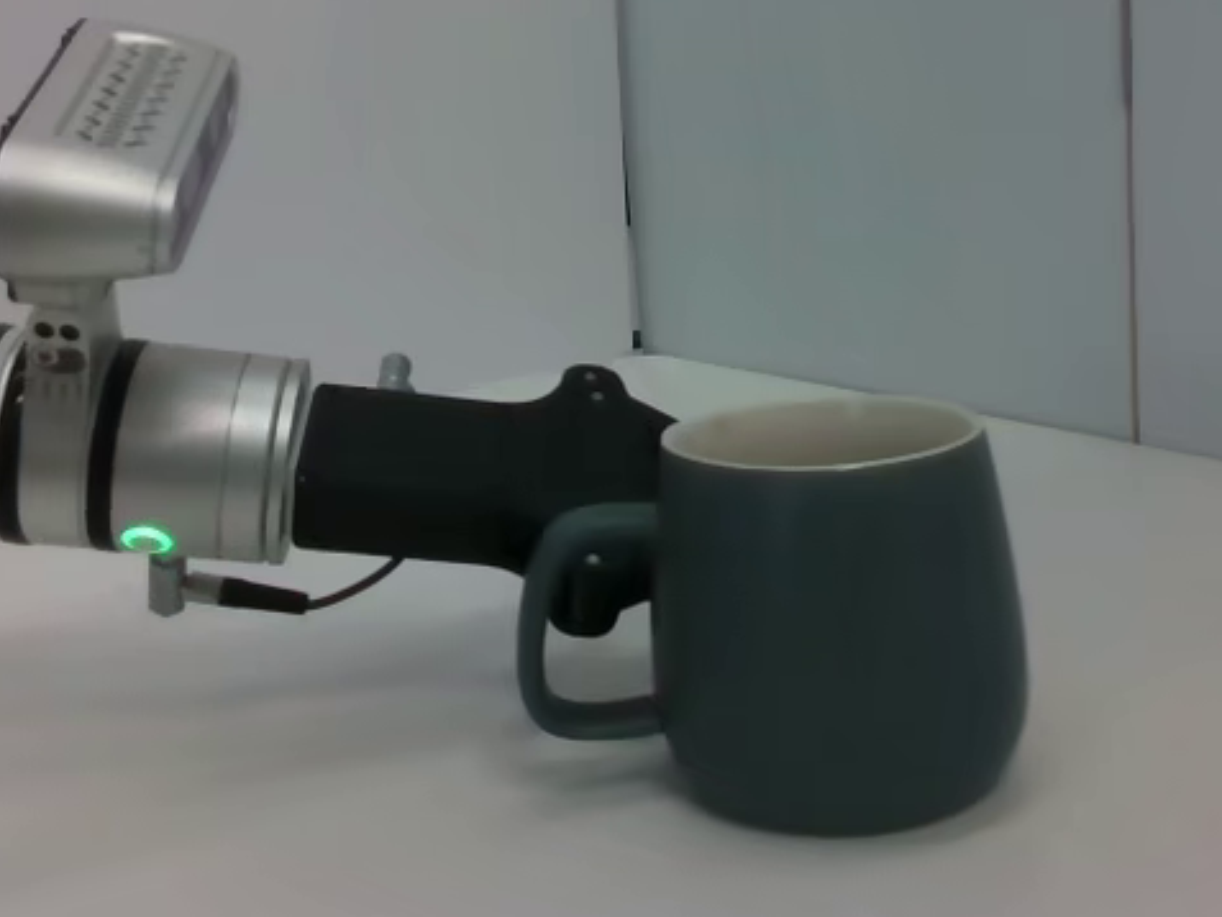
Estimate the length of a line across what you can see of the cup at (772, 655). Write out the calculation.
Real size ~ 11.0 cm
Opposite edges: (772, 405), (772, 828)
Size in pixels = 828 - 405 = 423 px
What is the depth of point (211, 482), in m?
0.398
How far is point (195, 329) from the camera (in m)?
0.822
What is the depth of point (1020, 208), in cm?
72.5
